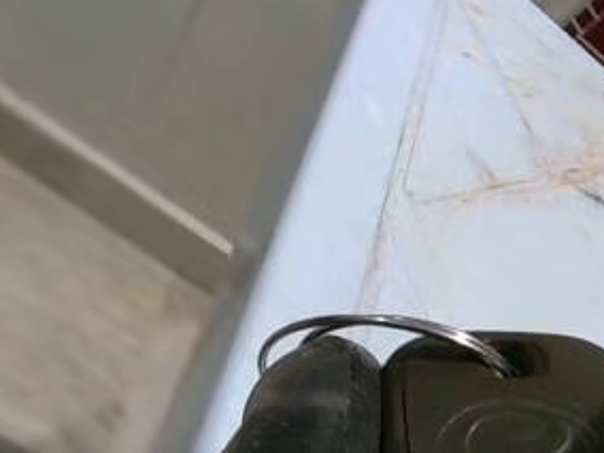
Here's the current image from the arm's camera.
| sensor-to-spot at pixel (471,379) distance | 0.096 meters. |
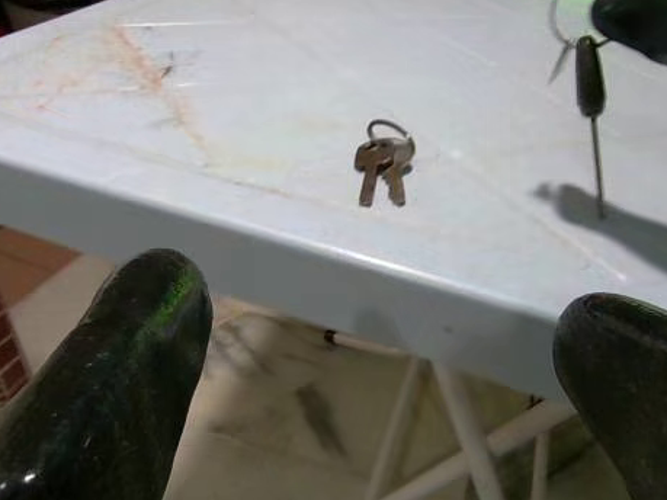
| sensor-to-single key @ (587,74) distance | 0.237 meters. |
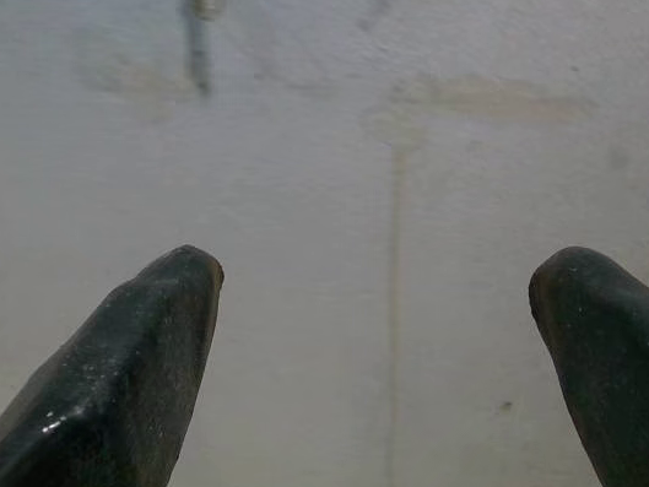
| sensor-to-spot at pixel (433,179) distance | 0.397 meters. |
